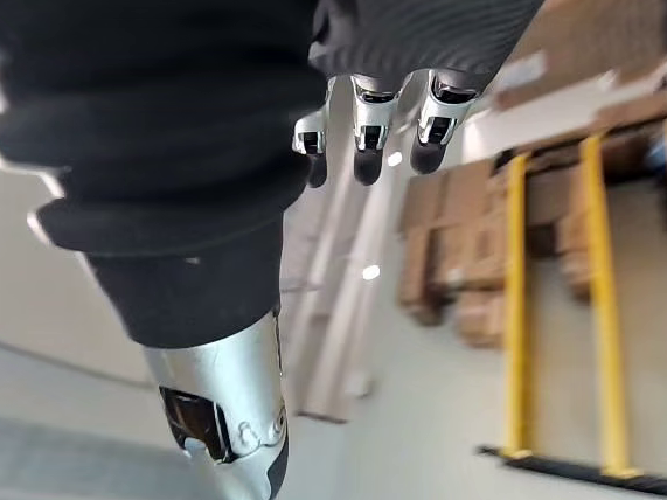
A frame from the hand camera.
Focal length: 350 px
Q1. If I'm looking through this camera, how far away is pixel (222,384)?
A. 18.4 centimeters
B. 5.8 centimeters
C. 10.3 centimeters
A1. C

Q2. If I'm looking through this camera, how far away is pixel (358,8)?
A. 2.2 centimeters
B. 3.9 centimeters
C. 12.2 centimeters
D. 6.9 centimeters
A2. D

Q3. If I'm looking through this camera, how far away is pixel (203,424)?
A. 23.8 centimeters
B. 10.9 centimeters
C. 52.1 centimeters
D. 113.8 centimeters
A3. B

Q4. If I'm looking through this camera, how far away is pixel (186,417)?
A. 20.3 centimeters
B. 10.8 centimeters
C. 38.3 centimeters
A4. B

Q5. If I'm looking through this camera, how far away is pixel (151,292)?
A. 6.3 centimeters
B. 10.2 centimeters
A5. A

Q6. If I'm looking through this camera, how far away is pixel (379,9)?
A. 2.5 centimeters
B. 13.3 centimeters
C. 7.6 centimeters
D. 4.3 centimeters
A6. C

